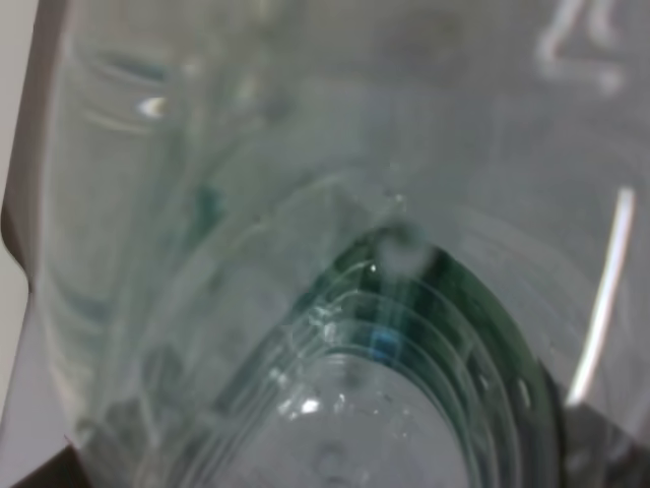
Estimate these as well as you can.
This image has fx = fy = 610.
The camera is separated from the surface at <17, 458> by 0.331 metres.
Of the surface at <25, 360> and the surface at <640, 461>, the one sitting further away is the surface at <25, 360>.
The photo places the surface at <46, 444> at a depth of 0.352 metres.
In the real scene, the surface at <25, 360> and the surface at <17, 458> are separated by 0.091 metres, point to point.
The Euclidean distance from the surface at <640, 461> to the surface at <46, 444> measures 0.345 metres.
